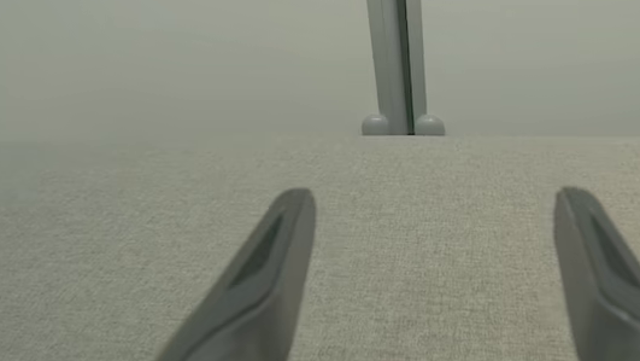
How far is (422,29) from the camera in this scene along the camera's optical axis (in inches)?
28.30

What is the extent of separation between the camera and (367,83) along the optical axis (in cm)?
78.1

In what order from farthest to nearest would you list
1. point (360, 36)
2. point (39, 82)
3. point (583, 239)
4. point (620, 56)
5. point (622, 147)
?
point (39, 82) > point (360, 36) > point (620, 56) > point (622, 147) > point (583, 239)

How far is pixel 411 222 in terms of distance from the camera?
1.104ft

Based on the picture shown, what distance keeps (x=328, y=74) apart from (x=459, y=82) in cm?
17.4

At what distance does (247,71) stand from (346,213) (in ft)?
1.646

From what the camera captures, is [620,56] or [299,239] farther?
[620,56]

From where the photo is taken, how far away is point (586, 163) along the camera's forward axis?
378 mm

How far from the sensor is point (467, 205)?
347 mm

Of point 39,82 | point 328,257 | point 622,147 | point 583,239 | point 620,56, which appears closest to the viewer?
point 583,239

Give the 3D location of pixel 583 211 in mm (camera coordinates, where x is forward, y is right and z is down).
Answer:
(90, 42, 5)

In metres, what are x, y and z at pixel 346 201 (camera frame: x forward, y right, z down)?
(0.370, 0.016, 0.012)

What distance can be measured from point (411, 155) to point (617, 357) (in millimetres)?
355

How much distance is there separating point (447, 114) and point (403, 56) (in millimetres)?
96

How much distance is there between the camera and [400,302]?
0.280 metres

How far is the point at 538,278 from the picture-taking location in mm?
279

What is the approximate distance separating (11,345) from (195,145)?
0.743 feet

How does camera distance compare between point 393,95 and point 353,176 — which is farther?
point 393,95

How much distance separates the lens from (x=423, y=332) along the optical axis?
0.261 m

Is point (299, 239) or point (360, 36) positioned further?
point (360, 36)

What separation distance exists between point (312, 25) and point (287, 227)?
69.3 cm

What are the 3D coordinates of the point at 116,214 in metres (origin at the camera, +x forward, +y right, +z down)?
(0.393, -0.123, 0.020)

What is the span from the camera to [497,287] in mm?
277
